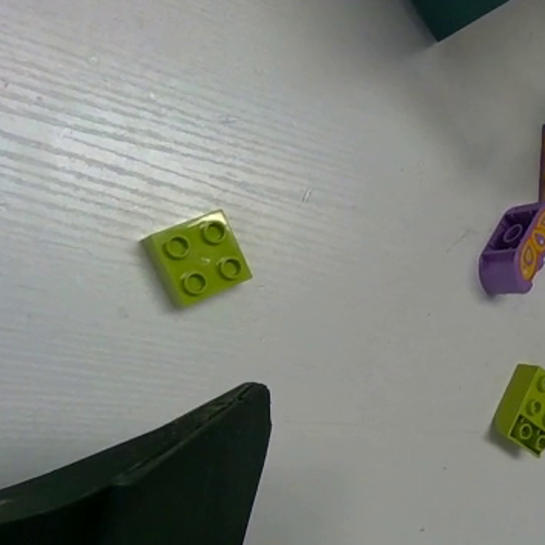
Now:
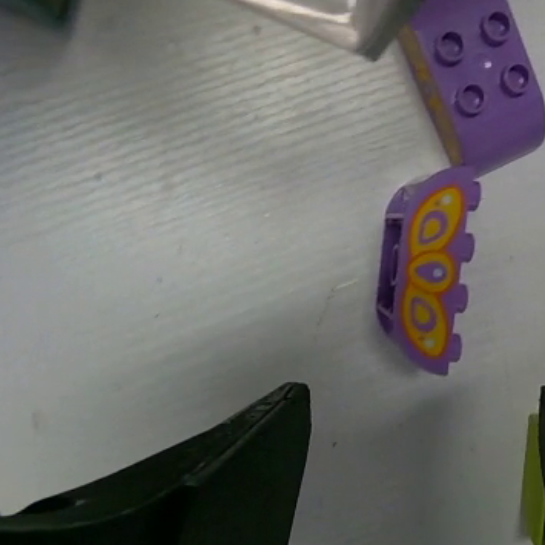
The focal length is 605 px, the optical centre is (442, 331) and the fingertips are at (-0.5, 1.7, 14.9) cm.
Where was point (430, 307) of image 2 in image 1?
[533, 255]
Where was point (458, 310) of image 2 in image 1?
[540, 266]
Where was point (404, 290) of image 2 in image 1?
[525, 240]
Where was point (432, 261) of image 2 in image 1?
[542, 235]
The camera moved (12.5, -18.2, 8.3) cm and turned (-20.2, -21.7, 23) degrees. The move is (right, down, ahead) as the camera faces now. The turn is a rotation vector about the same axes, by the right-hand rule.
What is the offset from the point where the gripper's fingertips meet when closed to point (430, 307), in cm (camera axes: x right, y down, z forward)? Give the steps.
In image 1: (533, 255)
Lens distortion: small
With the camera's turn undone = (533, 255) rotated by (20.2, 21.7, -23) degrees = (721, -103)
Shift in y = -103 - 307 = -410 px
Pixels from centre = -103 - 331 = -434 px
Depth = (focal length × move down - pixels from centre × move ahead) / shift = (605 × (-18.2) - (-434) × 8.3) / (-410) = (-11011 - (-3602.2)) / (-410) = -7408.8 / (-410) = 18.1 cm
Right of the camera = (x - centre x) × depth / focal length = (430 - 442) × 18.1 / 605 = -0.4 cm
Down from the camera = (y - centre y) × depth / focal length = (307 - 331) × 18.1 / 605 = -0.7 cm
Offset = (right, down, depth) - fingertips = (-0.4, -0.7, 18.1) - (-0.5, 1.7, 14.9) = (0.1, -2.4, 3.2) cm
Is that point where the fingertips would close? no
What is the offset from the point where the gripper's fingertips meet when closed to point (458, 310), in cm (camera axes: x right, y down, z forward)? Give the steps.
In image 1: (540, 266)
Lens distortion: small
With the camera's turn undone = (540, 266) rotated by (20.2, 21.7, -23) degrees = (735, -93)
Shift in y = -93 - 310 = -403 px
Pixels from centre = -93 - 331 = -424 px
Depth = (focal length × move down - pixels from centre × move ahead) / shift = (605 × (-18.2) - (-424) × 8.3) / (-403) = (-11011 - (-3519.2)) / (-403) = -7491.8 / (-403) = 18.6 cm
Right of the camera = (x - centre x) × depth / focal length = (458 - 442) × 18.6 / 605 = 0.5 cm
Down from the camera = (y - centre y) × depth / focal length = (310 - 331) × 18.6 / 605 = -0.6 cm
Offset = (right, down, depth) - fingertips = (0.5, -0.6, 18.6) - (-0.5, 1.7, 14.9) = (1.0, -2.3, 3.7) cm
Is that point where the fingertips would close? no
